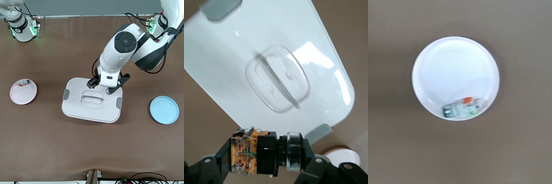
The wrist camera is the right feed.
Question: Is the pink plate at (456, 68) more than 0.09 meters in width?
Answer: yep

